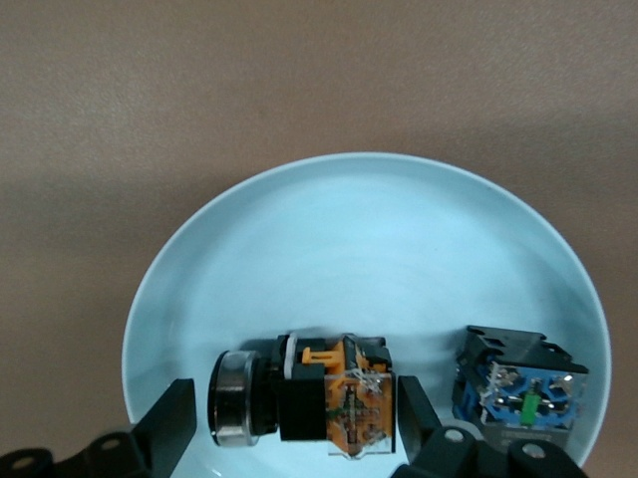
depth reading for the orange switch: 133 millimetres
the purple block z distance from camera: Not found
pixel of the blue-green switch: <523, 388>
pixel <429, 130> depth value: 140 millimetres
